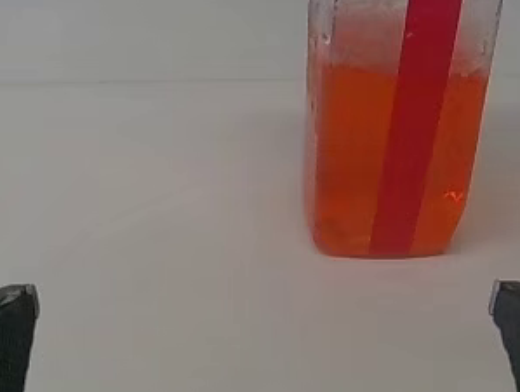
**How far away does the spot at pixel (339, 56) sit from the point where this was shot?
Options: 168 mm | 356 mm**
168 mm

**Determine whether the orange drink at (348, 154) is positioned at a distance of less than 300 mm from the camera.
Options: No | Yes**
Yes

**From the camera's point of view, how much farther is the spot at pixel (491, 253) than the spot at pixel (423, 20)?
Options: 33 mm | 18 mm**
33 mm

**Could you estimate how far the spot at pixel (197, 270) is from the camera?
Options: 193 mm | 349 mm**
193 mm

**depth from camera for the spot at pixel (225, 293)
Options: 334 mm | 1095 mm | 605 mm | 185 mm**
185 mm

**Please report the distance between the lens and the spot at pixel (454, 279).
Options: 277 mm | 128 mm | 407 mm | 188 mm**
188 mm

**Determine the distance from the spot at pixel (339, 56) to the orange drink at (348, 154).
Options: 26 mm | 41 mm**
26 mm

